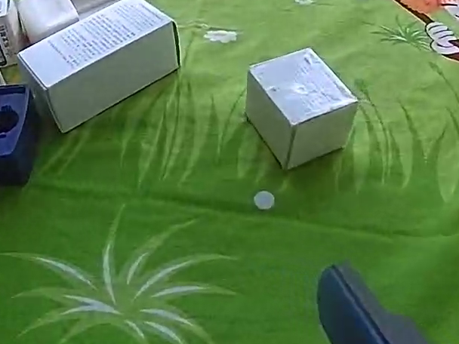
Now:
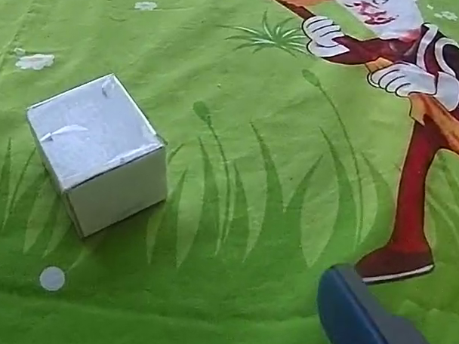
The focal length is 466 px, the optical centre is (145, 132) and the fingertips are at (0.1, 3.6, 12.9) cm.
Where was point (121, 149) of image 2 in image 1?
[329, 100]
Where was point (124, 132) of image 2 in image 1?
[329, 89]
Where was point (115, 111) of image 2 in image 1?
[318, 74]
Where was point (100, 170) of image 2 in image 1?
[317, 113]
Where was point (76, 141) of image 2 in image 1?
[295, 92]
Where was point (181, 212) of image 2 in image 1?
[355, 156]
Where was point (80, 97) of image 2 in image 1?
[290, 62]
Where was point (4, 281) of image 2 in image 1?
[222, 202]
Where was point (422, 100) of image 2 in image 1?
out of view
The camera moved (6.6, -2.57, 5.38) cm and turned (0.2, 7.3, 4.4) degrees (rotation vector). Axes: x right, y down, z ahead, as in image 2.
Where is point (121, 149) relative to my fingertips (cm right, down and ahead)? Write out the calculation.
Match in image 1: (329, 100)
Lens distortion: too large to triangulate
Estimated depth ≈ 16.2 cm
Right of the camera = (x - centre x) · depth / focal length = (121 - 145) · 16.2 / 466 = -0.8 cm
Down from the camera = (y - centre y) · depth / focal length = (149 - 132) · 16.2 / 466 = 0.6 cm
From the fingertips = (right, down, depth) - fingertips = (-0.8, 0.6, 16.2) - (0.1, 3.6, 12.9) = (-0.9, -3.0, 3.3) cm
Is that point where the fingertips would close? no
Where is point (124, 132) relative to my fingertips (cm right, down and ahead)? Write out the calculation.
Match in image 1: (329, 89)
Lens distortion: too large to triangulate
Estimated depth ≈ 16.7 cm
Right of the camera = (x - centre x) · depth / focal length = (124 - 145) · 16.7 / 466 = -0.8 cm
Down from the camera = (y - centre y) · depth / focal length = (132 - 132) · 16.7 / 466 = 0.0 cm
From the fingertips = (right, down, depth) - fingertips = (-0.8, 0.0, 16.7) - (0.1, 3.6, 12.9) = (-0.9, -3.6, 3.8) cm
Is that point where the fingertips would close? no
